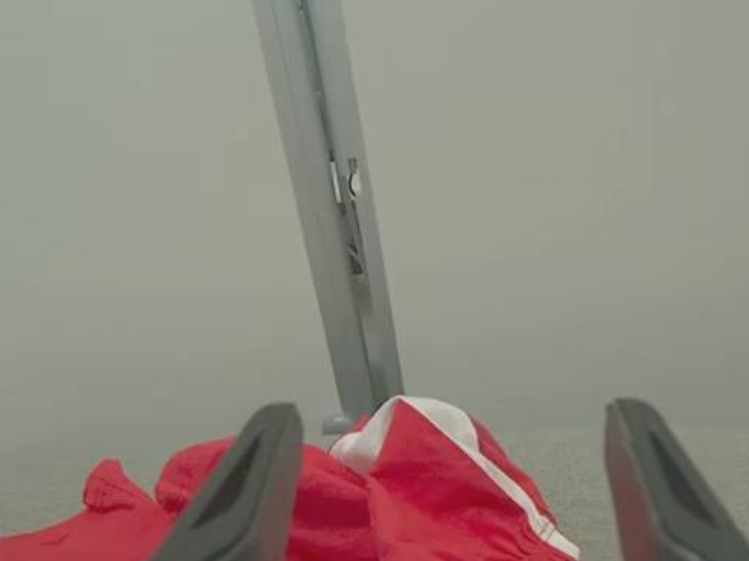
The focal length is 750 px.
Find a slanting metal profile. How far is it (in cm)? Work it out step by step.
Position in the image: (325, 204)
Endpoints: (273, 90), (351, 76)
Size in pixels = sqrt((351 - 273)**2 + (90 - 76)**2) = 79 px
True size ~ 7.3 cm
Depth = focal length * true size / size in pixels = 750 * 7.3 / 79 = 69.3 cm
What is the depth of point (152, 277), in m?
0.771
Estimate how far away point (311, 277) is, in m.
0.738
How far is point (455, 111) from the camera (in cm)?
66.3
